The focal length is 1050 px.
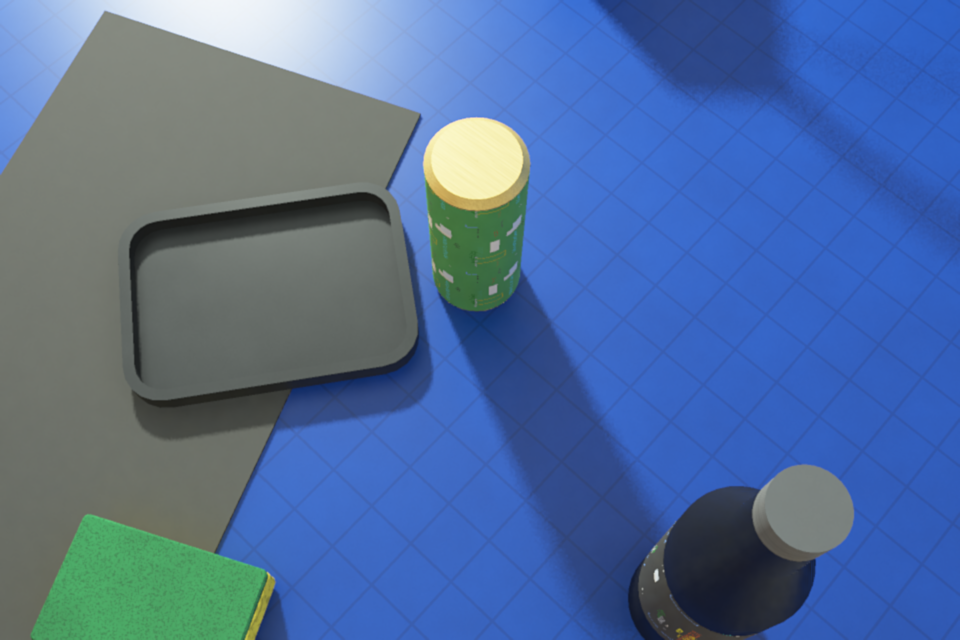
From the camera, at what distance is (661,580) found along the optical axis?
47.0cm

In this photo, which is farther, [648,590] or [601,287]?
[601,287]

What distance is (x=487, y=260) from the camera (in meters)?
0.566

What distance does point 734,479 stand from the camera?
0.595m

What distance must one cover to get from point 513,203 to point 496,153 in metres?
0.026

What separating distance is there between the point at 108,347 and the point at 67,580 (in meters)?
0.142

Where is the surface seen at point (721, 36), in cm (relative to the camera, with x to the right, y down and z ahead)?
(16.3, -19.1, 71.2)

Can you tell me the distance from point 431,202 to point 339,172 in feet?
0.503

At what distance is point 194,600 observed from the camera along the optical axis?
1.767 ft

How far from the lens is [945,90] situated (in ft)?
2.284

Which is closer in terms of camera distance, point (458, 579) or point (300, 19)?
point (458, 579)

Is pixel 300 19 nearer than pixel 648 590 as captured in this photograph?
No

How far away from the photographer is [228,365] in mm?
614

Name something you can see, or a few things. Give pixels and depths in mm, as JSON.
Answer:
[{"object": "bottle", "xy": [740, 558], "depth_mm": 397}, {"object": "can", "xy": [476, 211], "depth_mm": 514}]

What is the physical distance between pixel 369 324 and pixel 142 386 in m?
0.133

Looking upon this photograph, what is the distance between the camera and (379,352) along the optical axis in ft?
2.026

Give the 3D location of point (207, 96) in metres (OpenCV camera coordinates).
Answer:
(-0.178, -0.146, 0.688)

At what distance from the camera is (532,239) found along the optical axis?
65.2 centimetres
